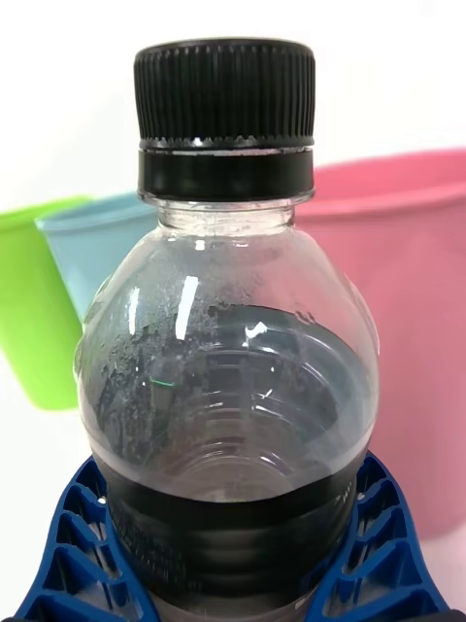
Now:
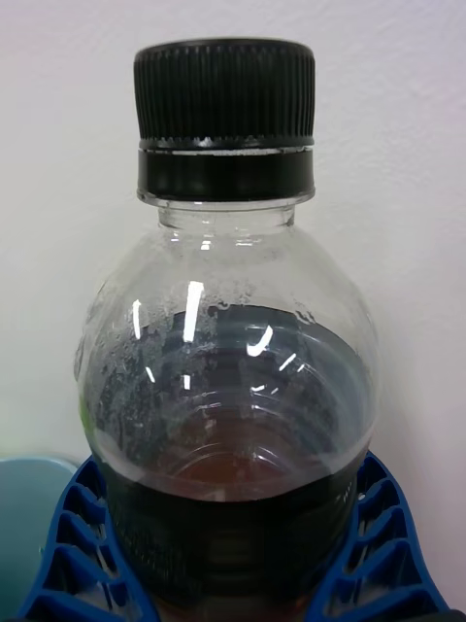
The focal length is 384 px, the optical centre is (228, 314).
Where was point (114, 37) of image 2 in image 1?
out of view
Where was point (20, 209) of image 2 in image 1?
out of view
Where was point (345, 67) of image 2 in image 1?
out of view
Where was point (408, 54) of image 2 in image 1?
out of view
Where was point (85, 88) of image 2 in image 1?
out of view
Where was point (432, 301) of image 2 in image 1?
out of view
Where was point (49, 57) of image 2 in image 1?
out of view
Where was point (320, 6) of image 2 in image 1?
out of view
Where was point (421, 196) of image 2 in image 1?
out of view
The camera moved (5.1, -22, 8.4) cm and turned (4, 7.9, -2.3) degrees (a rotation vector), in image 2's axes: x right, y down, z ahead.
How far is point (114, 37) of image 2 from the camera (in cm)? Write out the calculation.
In image 1: out of view, so can't triangulate
Estimated depth ~ 17.8 cm
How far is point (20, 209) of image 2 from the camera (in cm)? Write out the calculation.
In image 1: out of view, so can't triangulate
Estimated depth ~ 23.5 cm
